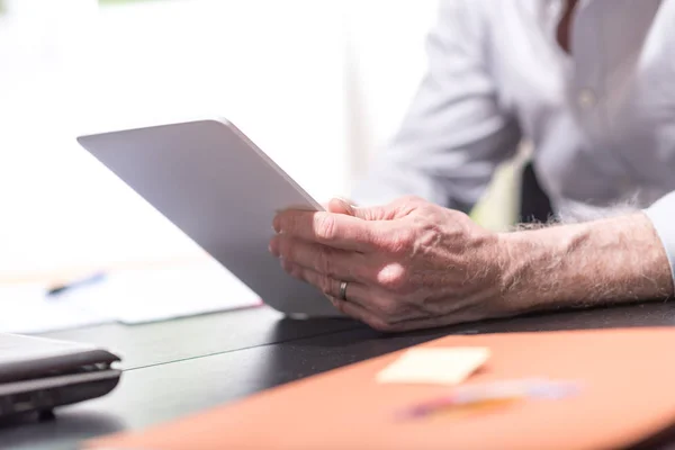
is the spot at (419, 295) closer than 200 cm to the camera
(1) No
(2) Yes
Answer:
(2) Yes
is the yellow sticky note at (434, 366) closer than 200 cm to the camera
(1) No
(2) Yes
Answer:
(2) Yes
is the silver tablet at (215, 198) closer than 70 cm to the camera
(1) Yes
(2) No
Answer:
(2) No
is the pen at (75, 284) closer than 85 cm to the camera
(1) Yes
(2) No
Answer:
(2) No
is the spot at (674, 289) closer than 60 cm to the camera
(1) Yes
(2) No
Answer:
(2) No
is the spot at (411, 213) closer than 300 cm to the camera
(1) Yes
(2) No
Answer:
(1) Yes
